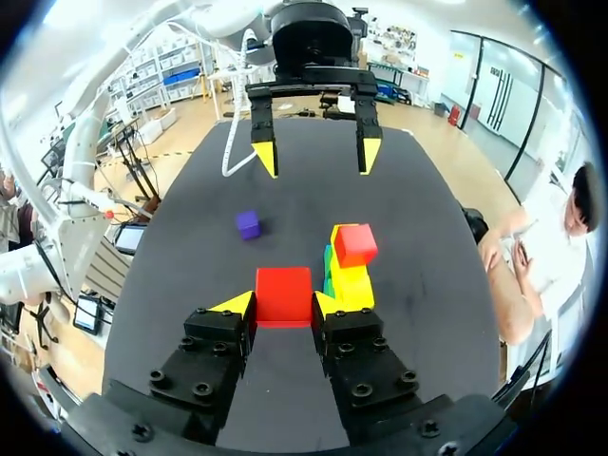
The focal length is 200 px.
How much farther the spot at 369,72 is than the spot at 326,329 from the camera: 3.3 inches.
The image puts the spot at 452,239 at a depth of 11.8 inches.
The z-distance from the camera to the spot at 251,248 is 11.9 inches.
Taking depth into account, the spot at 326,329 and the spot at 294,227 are 10.3 inches apart.
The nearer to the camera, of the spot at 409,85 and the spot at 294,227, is the spot at 294,227.
